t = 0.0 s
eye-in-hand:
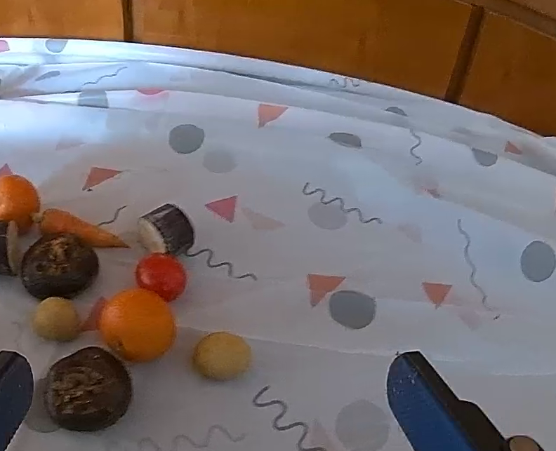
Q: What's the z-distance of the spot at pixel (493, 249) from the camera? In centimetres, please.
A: 30.8
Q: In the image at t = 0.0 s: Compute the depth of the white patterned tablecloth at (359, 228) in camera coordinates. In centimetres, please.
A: 32.8
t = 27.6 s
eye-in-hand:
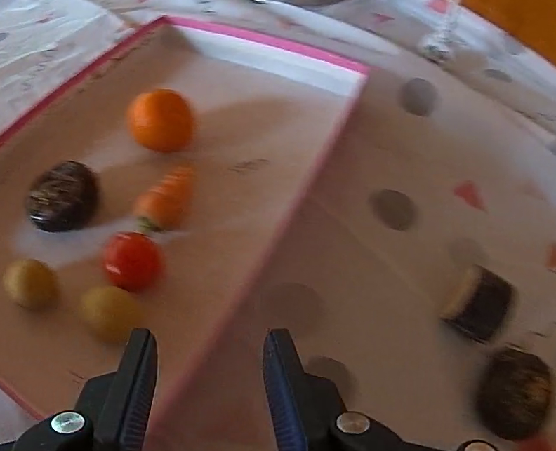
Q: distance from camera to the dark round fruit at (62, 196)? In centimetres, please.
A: 21.3
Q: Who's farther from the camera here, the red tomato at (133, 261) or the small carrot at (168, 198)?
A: small carrot
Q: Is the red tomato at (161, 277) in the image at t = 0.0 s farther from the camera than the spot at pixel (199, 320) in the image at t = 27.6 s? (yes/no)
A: yes
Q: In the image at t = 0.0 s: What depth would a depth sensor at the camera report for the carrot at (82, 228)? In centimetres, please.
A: 26.0
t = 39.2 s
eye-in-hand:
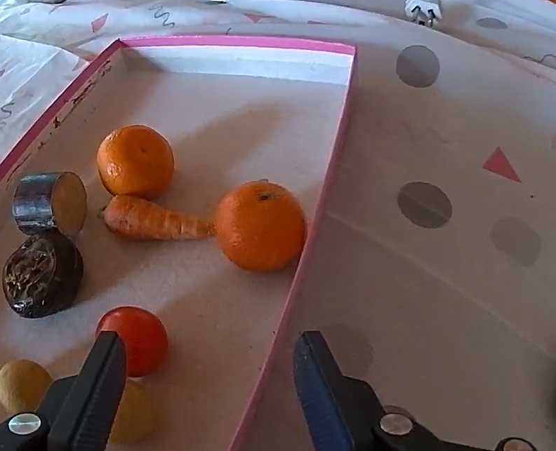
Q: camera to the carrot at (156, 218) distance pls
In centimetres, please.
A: 20.1
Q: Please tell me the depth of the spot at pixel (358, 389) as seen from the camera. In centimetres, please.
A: 8.9
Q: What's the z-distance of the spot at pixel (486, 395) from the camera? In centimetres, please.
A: 16.0
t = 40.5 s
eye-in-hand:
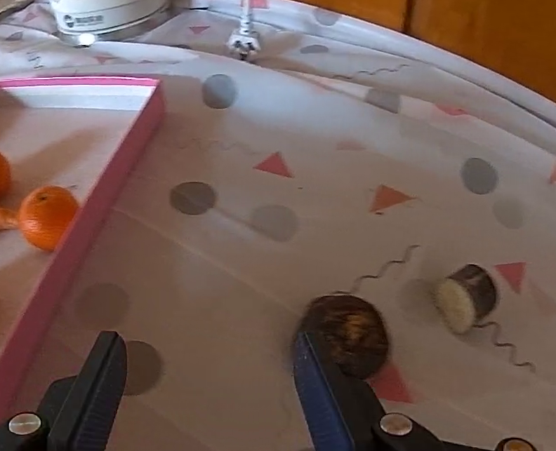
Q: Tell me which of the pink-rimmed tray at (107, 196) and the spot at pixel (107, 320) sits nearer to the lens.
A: spot at pixel (107, 320)
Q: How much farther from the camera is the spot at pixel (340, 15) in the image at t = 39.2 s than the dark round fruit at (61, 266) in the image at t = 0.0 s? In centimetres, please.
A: 8.0
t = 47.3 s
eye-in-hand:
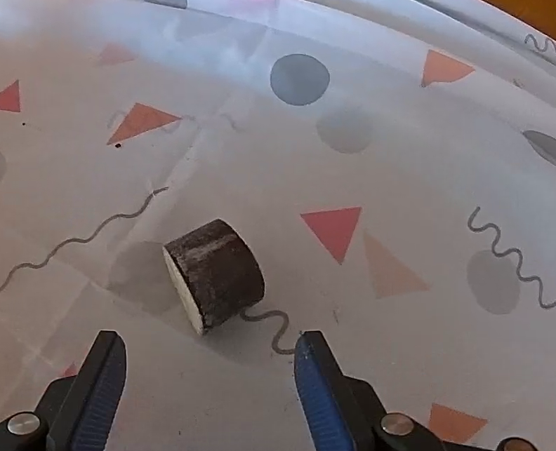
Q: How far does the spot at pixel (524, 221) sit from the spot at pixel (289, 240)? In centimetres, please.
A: 12.1
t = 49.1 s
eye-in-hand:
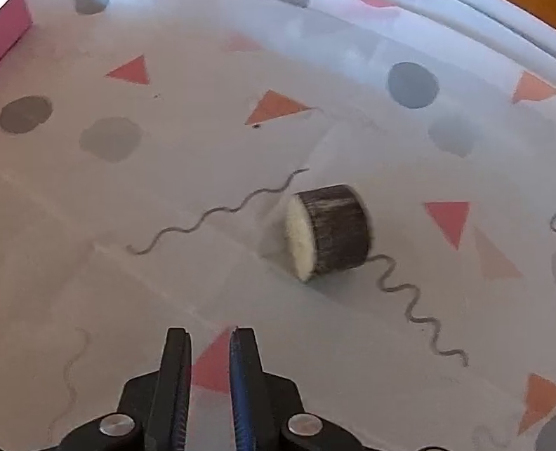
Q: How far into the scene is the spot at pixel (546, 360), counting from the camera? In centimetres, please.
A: 16.2
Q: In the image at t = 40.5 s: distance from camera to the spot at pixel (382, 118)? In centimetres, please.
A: 33.1
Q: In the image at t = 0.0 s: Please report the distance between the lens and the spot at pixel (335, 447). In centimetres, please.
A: 20.0
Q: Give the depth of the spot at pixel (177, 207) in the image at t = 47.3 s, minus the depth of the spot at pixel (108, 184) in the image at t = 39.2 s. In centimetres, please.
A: -3.4
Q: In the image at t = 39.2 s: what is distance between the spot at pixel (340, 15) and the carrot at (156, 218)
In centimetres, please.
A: 21.8
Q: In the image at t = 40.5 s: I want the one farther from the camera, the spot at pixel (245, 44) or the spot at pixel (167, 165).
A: spot at pixel (245, 44)
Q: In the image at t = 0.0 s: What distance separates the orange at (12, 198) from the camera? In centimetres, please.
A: 24.2
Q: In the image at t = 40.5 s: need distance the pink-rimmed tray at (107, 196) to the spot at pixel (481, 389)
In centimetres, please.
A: 25.3
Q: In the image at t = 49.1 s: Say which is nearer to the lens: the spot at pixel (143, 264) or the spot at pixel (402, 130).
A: spot at pixel (143, 264)
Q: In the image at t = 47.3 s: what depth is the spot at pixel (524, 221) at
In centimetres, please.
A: 19.2
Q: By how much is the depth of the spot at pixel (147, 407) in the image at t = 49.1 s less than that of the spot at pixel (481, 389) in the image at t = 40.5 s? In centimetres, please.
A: 12.6
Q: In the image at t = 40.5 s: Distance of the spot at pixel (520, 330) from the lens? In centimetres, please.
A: 23.6
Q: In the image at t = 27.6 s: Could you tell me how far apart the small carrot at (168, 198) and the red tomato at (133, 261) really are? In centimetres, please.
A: 4.4
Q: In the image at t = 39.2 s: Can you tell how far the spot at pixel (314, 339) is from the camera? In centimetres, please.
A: 10.8
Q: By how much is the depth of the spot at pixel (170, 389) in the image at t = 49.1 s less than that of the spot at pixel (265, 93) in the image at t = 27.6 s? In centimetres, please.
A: 23.0
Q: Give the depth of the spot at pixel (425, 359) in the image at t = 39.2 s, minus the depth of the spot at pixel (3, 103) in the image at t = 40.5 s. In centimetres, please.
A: -17.4
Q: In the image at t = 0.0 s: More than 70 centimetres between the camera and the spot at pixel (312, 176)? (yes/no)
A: no
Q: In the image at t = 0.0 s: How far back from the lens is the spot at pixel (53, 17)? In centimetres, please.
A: 44.0
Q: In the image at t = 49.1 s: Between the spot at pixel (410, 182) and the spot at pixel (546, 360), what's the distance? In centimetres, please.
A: 10.8
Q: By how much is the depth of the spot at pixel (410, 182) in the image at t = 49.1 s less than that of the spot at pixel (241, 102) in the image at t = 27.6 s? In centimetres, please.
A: 10.4
